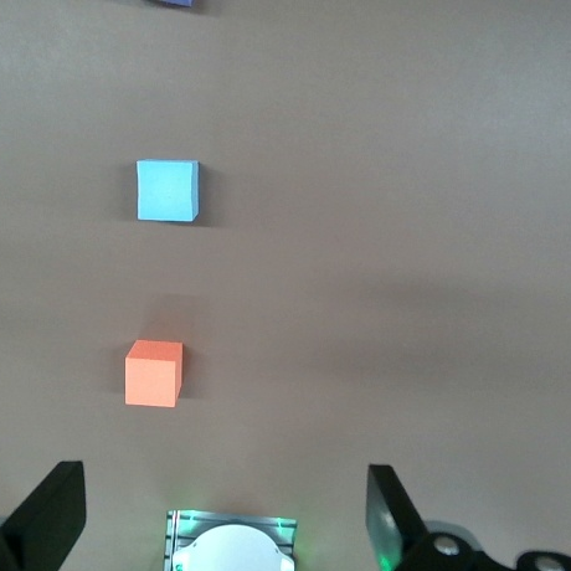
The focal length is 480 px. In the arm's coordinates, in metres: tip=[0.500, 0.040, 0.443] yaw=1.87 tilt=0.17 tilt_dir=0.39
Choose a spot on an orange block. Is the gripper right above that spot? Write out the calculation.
Orange block: at (153, 363)
Where the gripper would land: (243, 244)
Gap right in the image ≈ -0.110 m
Gap up in the image ≈ -0.129 m
Image right, in the arm's axes = (cos(yaw), sin(yaw)) = (cos(1.87), sin(1.87)) = (-0.295, 0.956)
Image up, in the arm's axes = (-sin(yaw), cos(yaw)) = (-0.956, -0.295)
Move = gap right · image right + gap up · image up = -0.110 · (-0.295, 0.956) + (-0.129) · (-0.956, -0.295) = (0.156, -0.067) m
New position = tip + move = (0.500, 0.040) + (0.156, -0.067) = (0.656, -0.027) m
Distance to move = √(0.156² + (-0.067)²) = 0.170 m
Lined up (within 0.02 m)? 0.170 ≥ 0.02, so no
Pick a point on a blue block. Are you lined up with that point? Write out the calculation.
Blue block: at (166, 183)
Where the gripper would land: (243, 244)
Gap right in the image ≈ -0.079 m
Gap up in the image ≈ 0.079 m
Image right, in the arm's axes = (cos(yaw), sin(yaw)) = (cos(1.87), sin(1.87)) = (-0.295, 0.956)
Image up, in the arm's axes = (-sin(yaw), cos(yaw)) = (-0.956, -0.295)
Move = gap right · image right + gap up · image up = -0.079 · (-0.295, 0.956) + 0.079 · (-0.956, -0.295) = (-0.052, -0.099) m
New position = tip + move = (0.500, 0.040) + (-0.052, -0.099) = (0.448, -0.059) m
Distance to move = √((-0.052)² + (-0.099)²) = 0.112 m
Lined up (within 0.02 m)? 0.112 ≥ 0.02, so no
